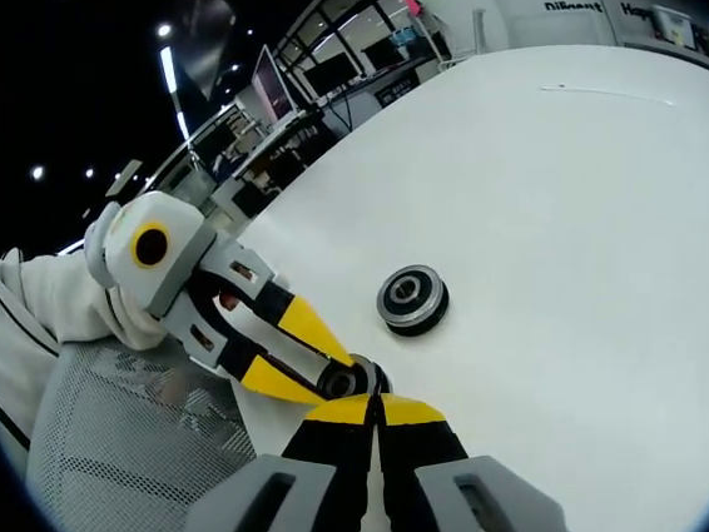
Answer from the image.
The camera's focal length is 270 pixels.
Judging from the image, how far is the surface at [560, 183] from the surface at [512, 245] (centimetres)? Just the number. 7.8
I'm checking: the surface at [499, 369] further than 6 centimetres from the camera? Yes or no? yes
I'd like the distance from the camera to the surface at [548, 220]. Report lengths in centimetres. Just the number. 14.4
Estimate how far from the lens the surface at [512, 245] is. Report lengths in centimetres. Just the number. 15.1
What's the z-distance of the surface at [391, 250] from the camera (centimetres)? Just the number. 21.9
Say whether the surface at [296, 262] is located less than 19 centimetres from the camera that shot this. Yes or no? no
